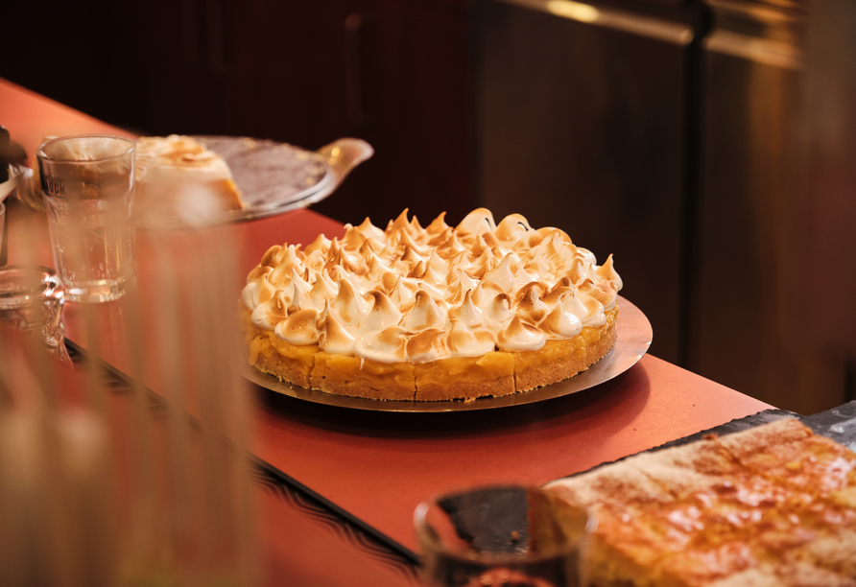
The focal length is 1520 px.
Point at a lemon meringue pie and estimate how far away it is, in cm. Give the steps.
Location: (431, 309)
Edge pixels: (244, 317), (615, 303)
Span in the image = sqrt((615 - 244)^2 + (317 - 303)^2) = 371 px
Actual span: about 26.2 cm
Depth = focal length * actual span / span in the image = 1520 * 26.2 / 371 = 107.3 cm
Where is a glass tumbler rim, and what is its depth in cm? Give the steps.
Location: (85, 161)
Edge pixels: (35, 152), (135, 146)
Span in the image = sqrt((135 - 35)^2 + (152 - 146)^2) = 100 px
Actual span: about 8.0 cm
Depth = focal length * actual span / span in the image = 1520 * 8.0 / 100 = 121.6 cm
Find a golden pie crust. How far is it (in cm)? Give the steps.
Location: (430, 372)
Edge pixels: (254, 366), (611, 346)
Span in the image = sqrt((611 - 254)^2 + (366 - 346)^2) = 358 px
Actual span: about 24.3 cm
Depth = focal length * actual span / span in the image = 1520 * 24.3 / 358 = 103.2 cm
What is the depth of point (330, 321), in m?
1.049
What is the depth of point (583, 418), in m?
1.033
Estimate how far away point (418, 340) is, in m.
1.026
